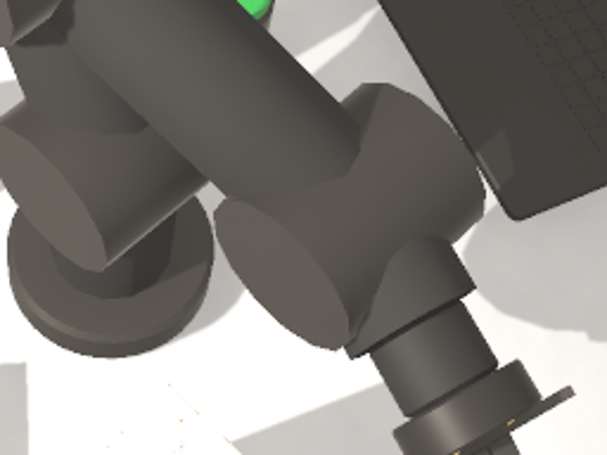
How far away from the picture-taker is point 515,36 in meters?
1.141

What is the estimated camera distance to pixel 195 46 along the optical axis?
0.761m

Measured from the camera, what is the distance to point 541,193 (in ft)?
3.556

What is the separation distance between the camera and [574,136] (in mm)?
1109

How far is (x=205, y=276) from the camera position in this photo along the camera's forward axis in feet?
3.265
